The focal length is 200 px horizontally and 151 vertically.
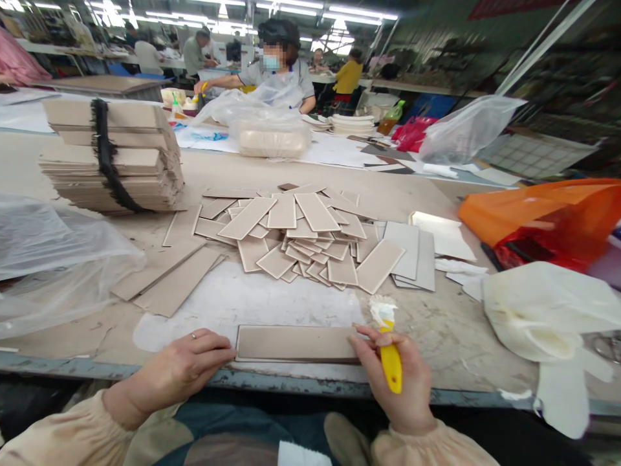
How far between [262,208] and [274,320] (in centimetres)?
31.2

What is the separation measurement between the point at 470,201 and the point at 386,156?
535 millimetres

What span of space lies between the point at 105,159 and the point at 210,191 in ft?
0.947

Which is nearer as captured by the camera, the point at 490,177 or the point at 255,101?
the point at 255,101

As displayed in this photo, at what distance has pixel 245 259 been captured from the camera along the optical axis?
1.270 feet

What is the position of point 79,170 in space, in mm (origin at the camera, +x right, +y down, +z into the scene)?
(-390, -144, 268)

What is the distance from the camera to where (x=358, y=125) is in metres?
1.315

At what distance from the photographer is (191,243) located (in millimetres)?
392

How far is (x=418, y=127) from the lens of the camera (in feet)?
3.766

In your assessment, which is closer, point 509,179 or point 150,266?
point 150,266

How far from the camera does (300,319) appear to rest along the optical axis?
34.9 centimetres

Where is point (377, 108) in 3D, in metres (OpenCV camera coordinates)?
(0.554, -1.471, 2.028)

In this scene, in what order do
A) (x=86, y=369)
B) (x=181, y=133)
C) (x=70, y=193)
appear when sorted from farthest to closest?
1. (x=181, y=133)
2. (x=70, y=193)
3. (x=86, y=369)

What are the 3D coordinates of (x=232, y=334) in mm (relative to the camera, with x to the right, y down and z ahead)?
(-124, 215, 291)

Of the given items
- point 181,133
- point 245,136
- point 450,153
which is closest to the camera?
point 245,136

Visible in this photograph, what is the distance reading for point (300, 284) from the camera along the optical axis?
0.405 m

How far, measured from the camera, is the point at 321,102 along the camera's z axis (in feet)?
13.405

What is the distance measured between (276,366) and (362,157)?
3.653ft

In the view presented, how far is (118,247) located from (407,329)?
1.745ft

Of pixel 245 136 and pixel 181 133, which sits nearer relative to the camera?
pixel 245 136

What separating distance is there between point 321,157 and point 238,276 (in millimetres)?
841

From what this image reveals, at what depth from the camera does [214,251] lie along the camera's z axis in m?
0.397

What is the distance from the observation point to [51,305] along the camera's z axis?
0.747 ft
